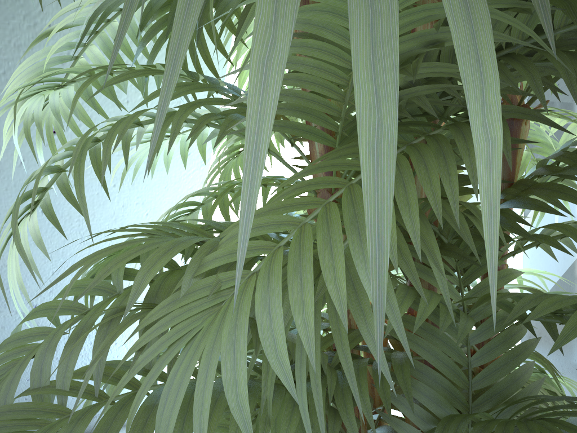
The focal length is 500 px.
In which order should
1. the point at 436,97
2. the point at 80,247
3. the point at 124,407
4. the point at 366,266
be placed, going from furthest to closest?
the point at 80,247
the point at 436,97
the point at 124,407
the point at 366,266

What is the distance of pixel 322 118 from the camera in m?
0.41

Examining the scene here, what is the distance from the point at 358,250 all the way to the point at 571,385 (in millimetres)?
653

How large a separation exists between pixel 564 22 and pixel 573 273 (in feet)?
5.02

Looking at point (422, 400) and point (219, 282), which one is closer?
point (219, 282)

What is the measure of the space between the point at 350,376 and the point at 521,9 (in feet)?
0.76

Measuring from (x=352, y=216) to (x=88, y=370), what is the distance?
19cm

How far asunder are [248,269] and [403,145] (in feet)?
0.53

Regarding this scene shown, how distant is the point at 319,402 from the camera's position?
1.02 feet

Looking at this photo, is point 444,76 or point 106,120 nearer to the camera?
point 444,76

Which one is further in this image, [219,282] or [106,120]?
[106,120]

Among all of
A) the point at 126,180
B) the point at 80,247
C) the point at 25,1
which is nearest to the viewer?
the point at 25,1

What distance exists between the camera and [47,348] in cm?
36

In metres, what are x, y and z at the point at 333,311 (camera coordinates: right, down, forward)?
(0.03, 0.06, 0.33)

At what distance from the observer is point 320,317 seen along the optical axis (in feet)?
1.10

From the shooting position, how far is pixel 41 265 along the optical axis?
148cm

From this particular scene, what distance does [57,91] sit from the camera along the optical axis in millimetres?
580

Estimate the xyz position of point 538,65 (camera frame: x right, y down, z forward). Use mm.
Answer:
(191, -115, 381)

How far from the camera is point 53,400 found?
1.30ft

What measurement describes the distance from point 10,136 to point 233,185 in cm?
33

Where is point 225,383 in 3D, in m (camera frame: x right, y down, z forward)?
(-0.03, 0.09, 0.26)

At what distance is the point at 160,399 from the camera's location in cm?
28

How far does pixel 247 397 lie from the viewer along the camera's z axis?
0.26 metres
